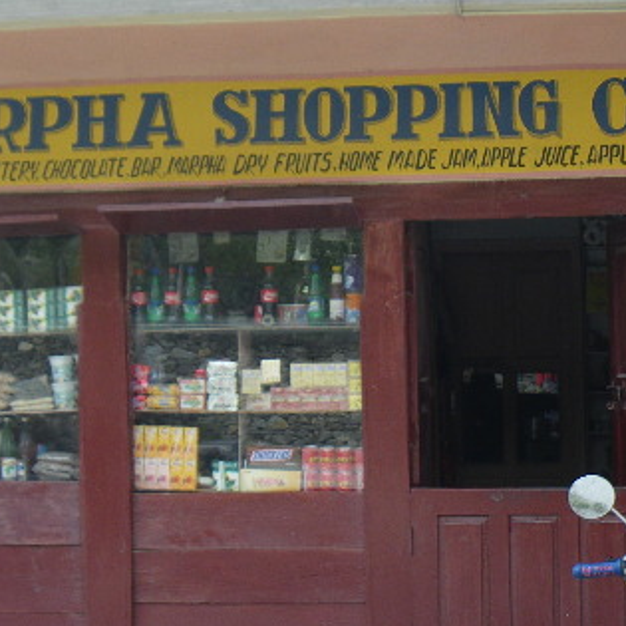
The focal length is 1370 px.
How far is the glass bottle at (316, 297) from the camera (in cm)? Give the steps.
Edge pixels: (312, 262), (317, 324)
Actual size ≈ 24.6 cm
Size in the image = √((317 − 312)² + (324 − 262)²) = 62 px
Distance = focal length × actual size / size in the image = 1370 × 24.6 / 62 = 543.6 cm
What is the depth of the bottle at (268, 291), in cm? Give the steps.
Edge pixels: (268, 265), (266, 324)
Actual size ≈ 23.9 cm
Size in the image = √((268 − 266)² + (324 − 265)²) = 59 px
Distance = focal length × actual size / size in the image = 1370 × 23.9 / 59 = 555.0 cm
